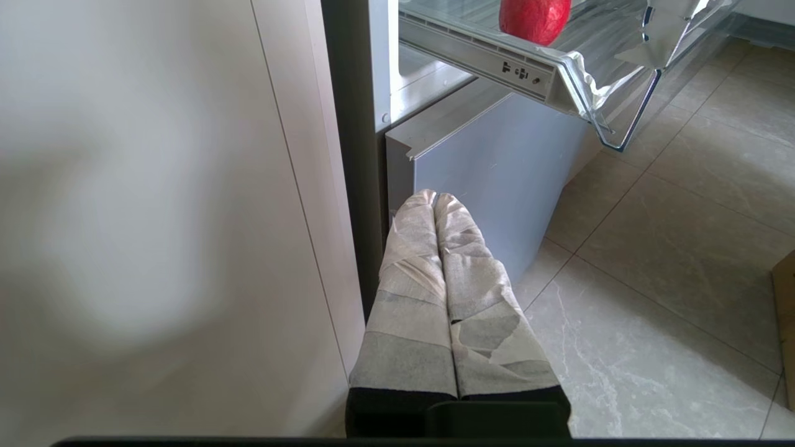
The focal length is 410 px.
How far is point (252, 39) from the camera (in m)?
0.321
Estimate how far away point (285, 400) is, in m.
0.712
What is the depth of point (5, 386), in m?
0.324
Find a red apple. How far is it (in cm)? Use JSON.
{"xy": [534, 19], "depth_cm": 44.2}
